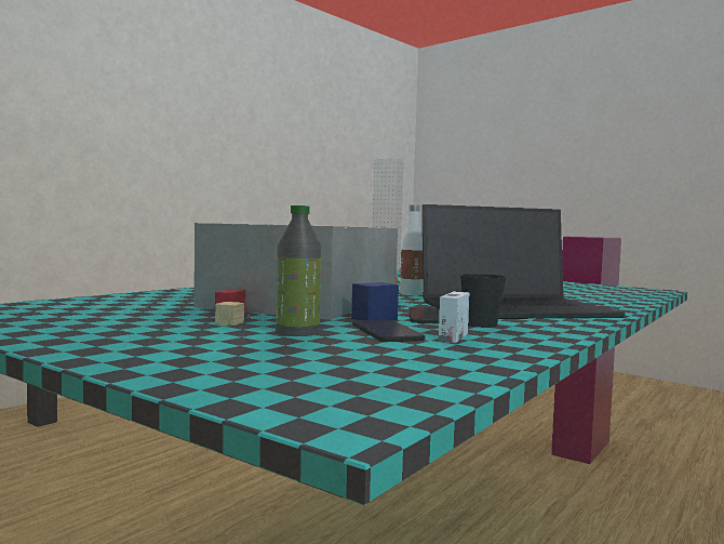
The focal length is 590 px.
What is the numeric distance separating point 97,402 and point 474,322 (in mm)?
645

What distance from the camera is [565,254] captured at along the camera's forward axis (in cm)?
247.9

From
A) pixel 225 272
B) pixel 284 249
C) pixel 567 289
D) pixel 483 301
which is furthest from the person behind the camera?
pixel 567 289

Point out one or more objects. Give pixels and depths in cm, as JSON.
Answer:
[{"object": "phone", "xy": [388, 331], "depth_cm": 94.5}, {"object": "box", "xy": [453, 317], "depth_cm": 90.6}, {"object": "bottle", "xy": [298, 277], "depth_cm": 91.7}, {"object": "cup", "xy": [483, 297], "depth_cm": 104.6}]

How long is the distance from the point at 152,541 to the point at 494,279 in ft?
4.541

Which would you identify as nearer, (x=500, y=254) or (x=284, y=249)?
(x=284, y=249)

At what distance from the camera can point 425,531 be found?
188.7 centimetres

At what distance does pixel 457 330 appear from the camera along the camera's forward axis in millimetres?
914

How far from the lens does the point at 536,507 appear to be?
6.789ft

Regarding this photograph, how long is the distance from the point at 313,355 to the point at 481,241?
28.87 inches

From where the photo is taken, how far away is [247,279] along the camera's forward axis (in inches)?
45.29

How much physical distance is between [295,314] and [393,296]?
247 mm

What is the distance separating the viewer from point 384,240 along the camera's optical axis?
136.1 cm

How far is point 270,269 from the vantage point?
113.1 cm

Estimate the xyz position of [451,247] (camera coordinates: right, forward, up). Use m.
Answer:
(0.210, 1.397, 0.058)

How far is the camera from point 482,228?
141.8 cm

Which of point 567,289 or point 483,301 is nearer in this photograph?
point 483,301

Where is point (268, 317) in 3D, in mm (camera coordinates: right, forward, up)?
(-173, 1102, -84)
